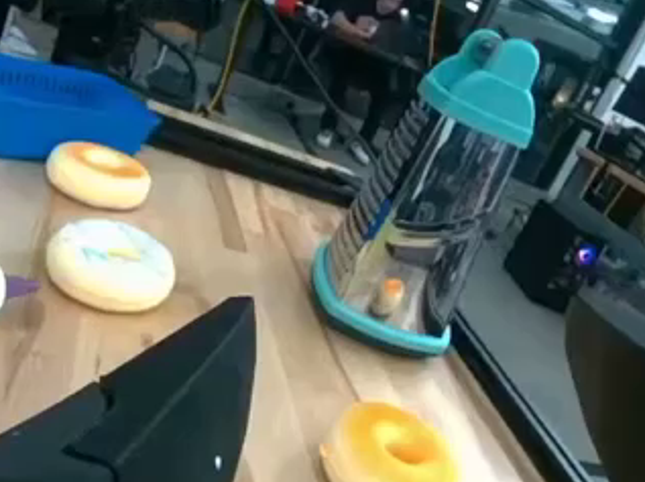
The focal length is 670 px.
How far does the frosted doughnut @ [108, 263] lie from the point of view of this shot?
Answer: 410 millimetres
Is the frosted doughnut @ [108, 263]'s width under 50 millimetres? Yes or no?
Answer: No
Quick one: depth of the yellow doughnut @ [389, 458]?
Answer: 357 millimetres
If you stretched a string from the yellow doughnut @ [389, 458] straight to the frosted doughnut @ [108, 263], how long would it be?
Answer: 207 millimetres
